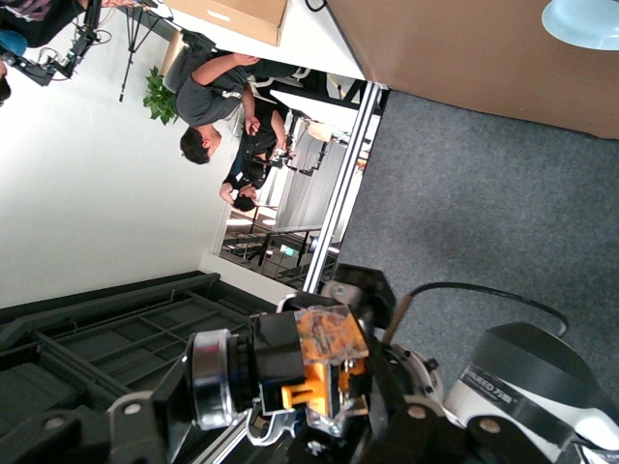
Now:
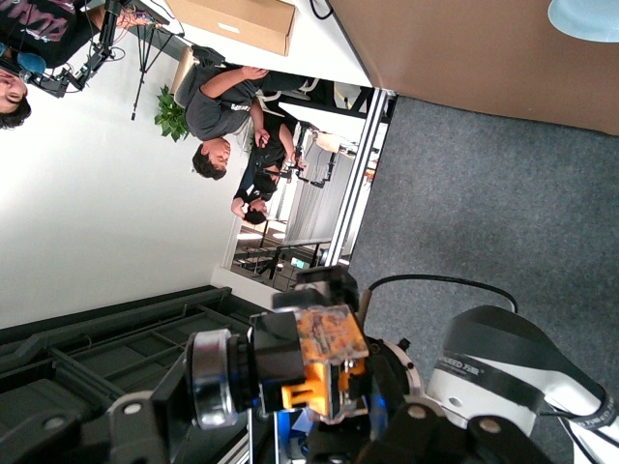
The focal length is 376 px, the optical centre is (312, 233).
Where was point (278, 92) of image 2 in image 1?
[270, 78]
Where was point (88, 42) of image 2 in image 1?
[72, 22]
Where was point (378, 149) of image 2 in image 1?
[370, 140]
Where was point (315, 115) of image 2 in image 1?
[307, 104]
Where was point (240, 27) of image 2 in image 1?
[230, 16]
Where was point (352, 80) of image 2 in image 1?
[345, 72]
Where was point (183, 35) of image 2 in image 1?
[172, 19]
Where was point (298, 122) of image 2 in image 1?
[290, 110]
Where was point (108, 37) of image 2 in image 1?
[93, 19]
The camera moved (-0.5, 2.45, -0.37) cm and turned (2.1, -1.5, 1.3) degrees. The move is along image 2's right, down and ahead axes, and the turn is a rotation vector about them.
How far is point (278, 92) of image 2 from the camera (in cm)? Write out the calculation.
In image 1: (270, 78)
Lens distortion: small
With the camera's turn undone = (270, 78) rotated by (-2.1, 1.5, -1.3) degrees = (277, 95)
Parallax in y = 95 - 92 = 3 px, too small to triangulate
Depth by eye ≈ 245.1 cm
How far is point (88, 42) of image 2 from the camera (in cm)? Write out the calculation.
In image 1: (72, 22)
Lens distortion: small
With the camera's turn undone = (72, 22) rotated by (-2.1, 1.5, -1.3) degrees = (86, 48)
Parallax in y = 48 - 42 = 6 px, too small to triangulate
Depth by eye ≈ 147.9 cm
